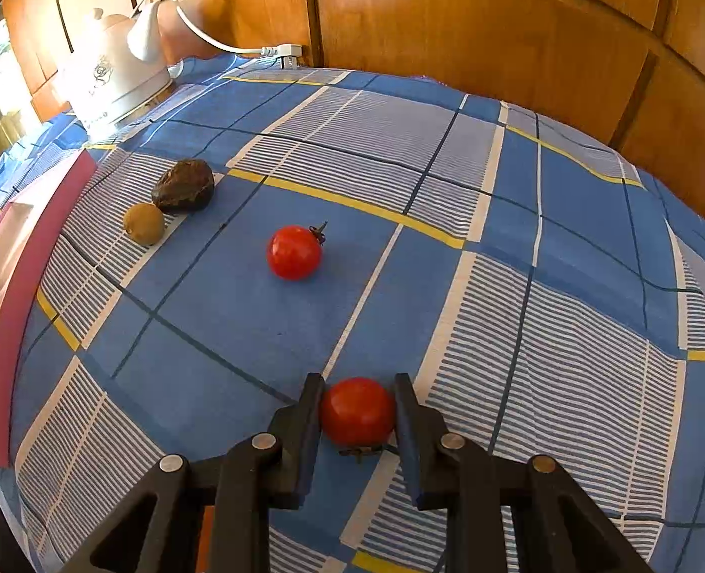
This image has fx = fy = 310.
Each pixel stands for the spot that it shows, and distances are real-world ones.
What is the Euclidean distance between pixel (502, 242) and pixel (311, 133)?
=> 16.0 cm.
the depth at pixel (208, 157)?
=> 20.7 cm.
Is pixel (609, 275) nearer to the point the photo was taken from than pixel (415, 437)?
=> No.
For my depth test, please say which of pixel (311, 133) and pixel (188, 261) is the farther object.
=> Pixel (311, 133).
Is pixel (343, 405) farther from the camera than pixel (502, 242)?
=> No.
